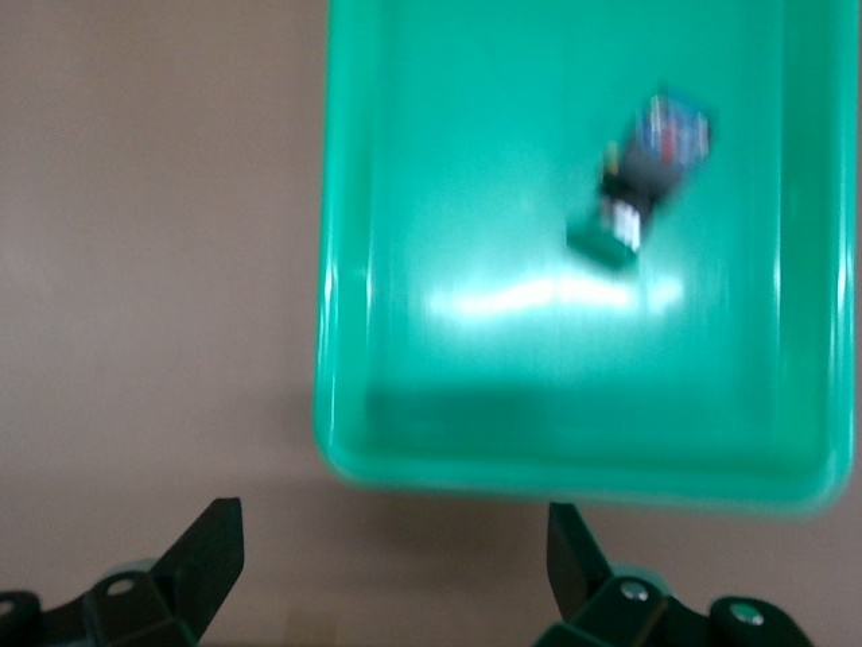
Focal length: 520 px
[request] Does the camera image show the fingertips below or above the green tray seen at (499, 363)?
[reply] Below.
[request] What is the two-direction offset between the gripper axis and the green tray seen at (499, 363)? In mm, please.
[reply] right 46, up 27
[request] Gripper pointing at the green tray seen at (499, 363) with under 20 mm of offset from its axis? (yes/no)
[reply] No.
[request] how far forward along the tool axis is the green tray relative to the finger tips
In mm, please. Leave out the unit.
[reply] 115
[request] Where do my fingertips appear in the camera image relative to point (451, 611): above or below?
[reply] Above.
